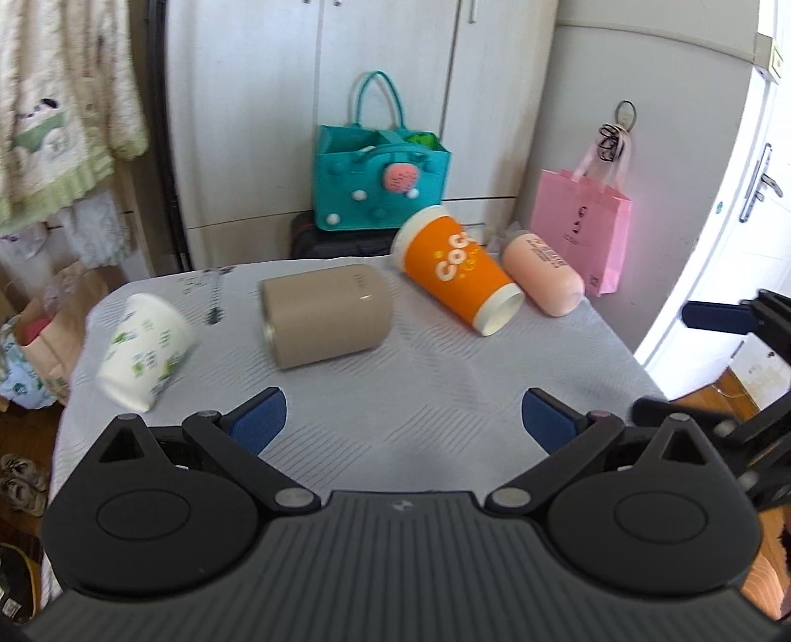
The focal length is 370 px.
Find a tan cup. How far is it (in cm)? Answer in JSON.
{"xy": [320, 315], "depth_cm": 27.2}
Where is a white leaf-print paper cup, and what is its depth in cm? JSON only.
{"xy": [152, 340], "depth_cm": 23.9}
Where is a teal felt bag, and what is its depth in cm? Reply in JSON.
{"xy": [372, 177], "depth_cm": 72.3}
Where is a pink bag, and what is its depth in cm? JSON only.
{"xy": [583, 217], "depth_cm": 84.6}
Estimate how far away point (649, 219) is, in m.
0.709
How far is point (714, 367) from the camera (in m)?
1.097
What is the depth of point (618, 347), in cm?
37.9
